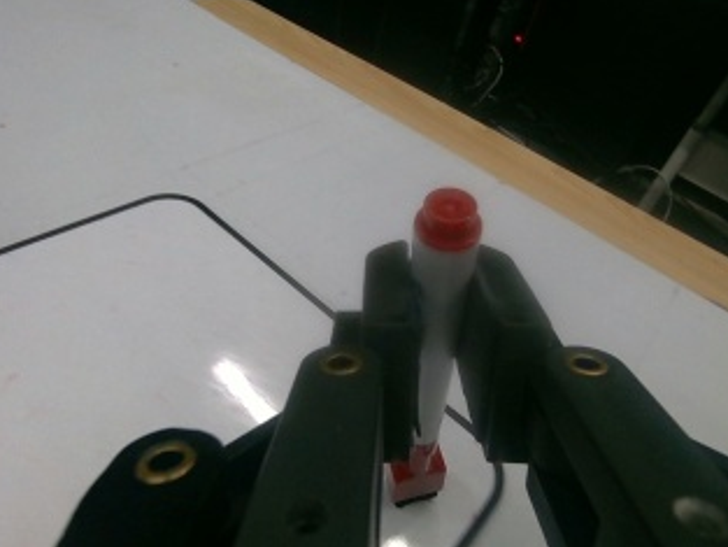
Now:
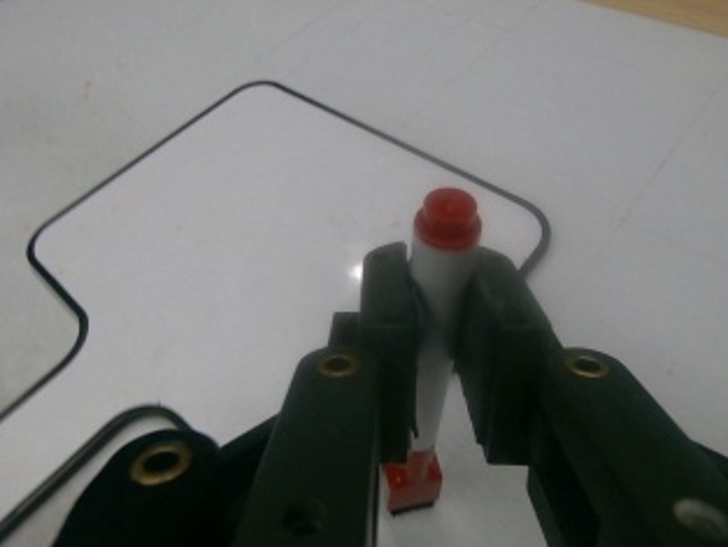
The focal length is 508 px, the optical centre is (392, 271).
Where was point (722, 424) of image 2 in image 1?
out of view
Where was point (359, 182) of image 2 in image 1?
[278, 357]
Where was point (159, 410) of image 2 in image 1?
out of view
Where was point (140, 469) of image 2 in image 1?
on the gripper
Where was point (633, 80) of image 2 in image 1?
[577, 295]
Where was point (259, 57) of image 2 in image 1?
[185, 166]
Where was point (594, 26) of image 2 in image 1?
[539, 228]
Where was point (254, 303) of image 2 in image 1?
hidden
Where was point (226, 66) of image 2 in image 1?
[142, 166]
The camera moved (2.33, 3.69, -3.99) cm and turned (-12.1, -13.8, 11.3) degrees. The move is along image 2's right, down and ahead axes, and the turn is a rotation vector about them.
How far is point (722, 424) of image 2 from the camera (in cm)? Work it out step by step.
Match in image 1: out of view, so can't triangulate
Estimated depth ≈ 16.7 cm
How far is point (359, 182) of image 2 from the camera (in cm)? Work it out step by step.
Match in image 1: (278, 357)
Lens distortion: small
Corrected for the turn = (278, 357) rotated by (12.1, 13.8, -11.3) degrees = (411, 256)
Parallax in y = 256 - 182 = 74 px
Pixels from centre = 256 - 271 = -15 px
Depth = (focal length · move down - pixels from centre · move ahead) / parallax = (508 · 3.69 - (-15) · (-3.99)) / 74 = (1874.52 - 59.85) / 74 = 1814.67 / 74 = 24.5 cm
